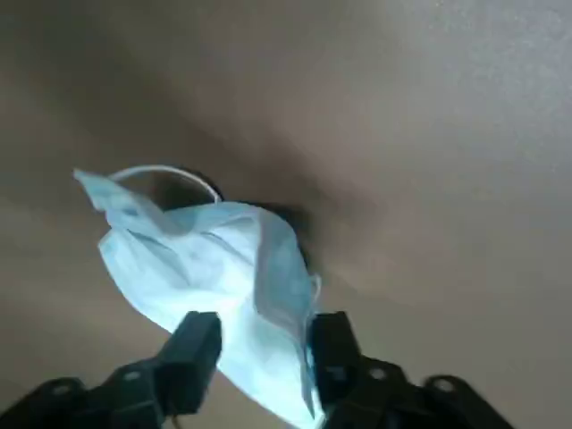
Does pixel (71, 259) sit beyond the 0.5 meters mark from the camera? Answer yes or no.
no
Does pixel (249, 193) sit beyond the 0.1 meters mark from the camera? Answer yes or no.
yes
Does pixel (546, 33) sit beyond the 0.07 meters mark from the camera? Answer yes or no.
yes
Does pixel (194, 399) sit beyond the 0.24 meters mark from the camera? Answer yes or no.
no
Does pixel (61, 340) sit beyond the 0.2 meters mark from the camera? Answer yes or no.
yes
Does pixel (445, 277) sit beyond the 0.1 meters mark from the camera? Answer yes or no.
yes
